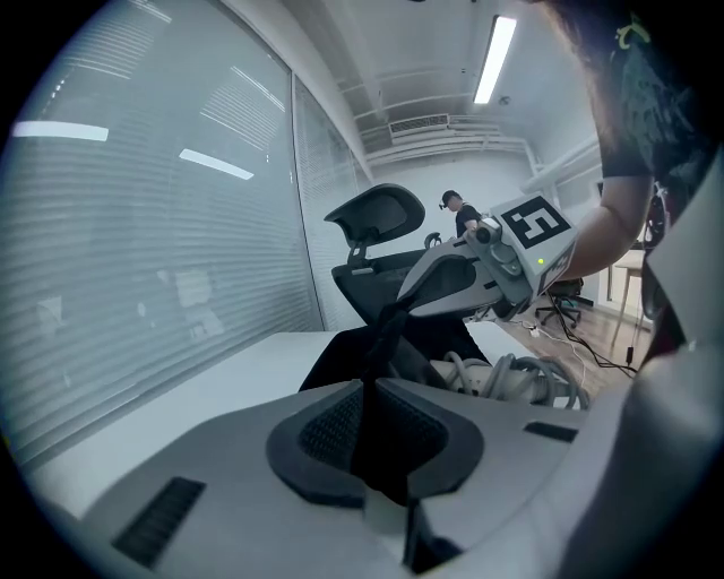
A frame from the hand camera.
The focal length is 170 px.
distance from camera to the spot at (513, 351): 21.4 cm
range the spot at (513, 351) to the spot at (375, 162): 330.0 cm
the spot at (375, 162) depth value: 253.6 cm
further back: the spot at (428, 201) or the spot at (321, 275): the spot at (428, 201)
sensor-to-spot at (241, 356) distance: 34.4 cm
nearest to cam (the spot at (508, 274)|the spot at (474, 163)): the spot at (508, 274)
